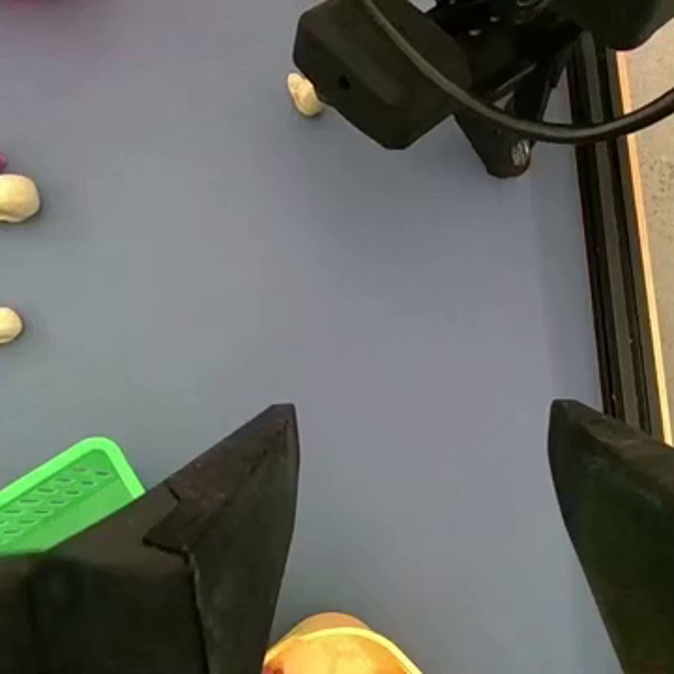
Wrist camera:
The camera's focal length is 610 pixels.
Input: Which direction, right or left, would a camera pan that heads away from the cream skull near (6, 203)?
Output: Right
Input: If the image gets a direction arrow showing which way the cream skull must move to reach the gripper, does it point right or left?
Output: Right
